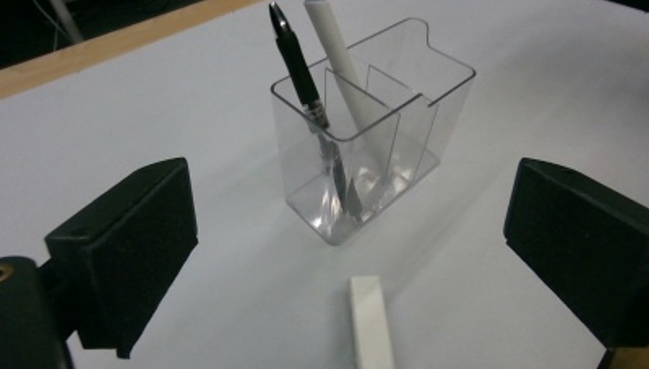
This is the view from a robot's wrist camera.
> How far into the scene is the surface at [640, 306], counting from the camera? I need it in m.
0.060 meters.
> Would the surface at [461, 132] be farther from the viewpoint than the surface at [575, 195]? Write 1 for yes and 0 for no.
1
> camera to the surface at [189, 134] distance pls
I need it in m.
0.316 meters.
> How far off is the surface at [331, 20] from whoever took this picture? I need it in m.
0.191 meters.
